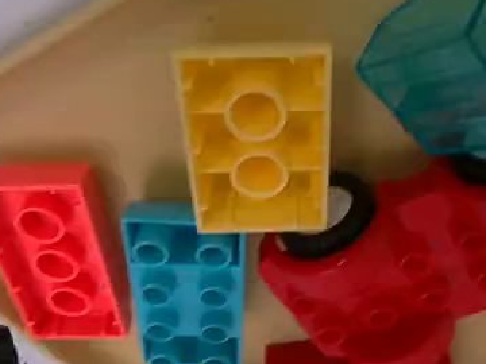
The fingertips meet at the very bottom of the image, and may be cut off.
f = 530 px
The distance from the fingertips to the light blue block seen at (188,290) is 61 millimetres.
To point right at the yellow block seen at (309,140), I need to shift 8 millimetres to the right and 22 millimetres up.
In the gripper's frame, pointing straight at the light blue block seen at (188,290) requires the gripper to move down.
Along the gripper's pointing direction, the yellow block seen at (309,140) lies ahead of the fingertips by 43 millimetres.
